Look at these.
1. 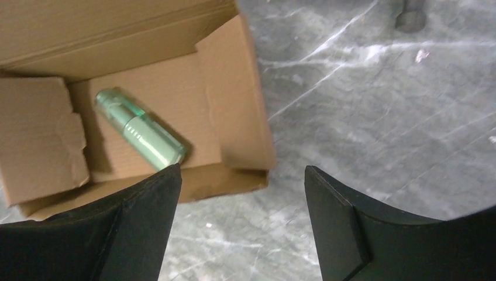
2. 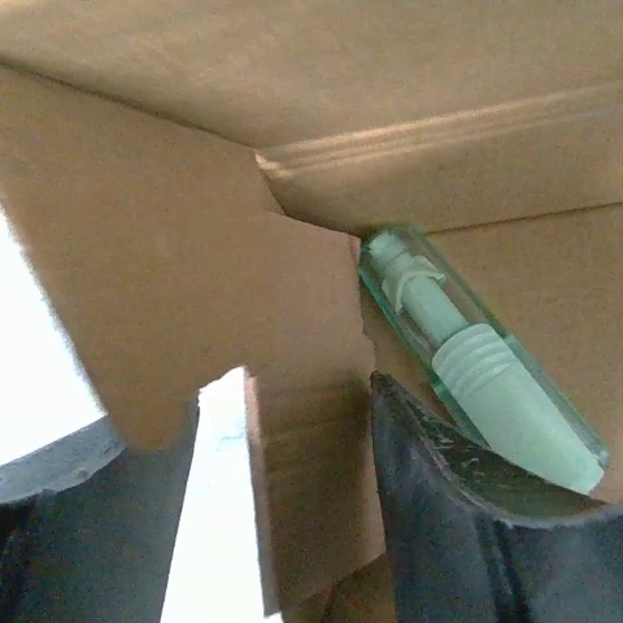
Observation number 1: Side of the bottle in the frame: left.
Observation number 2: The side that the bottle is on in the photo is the right.
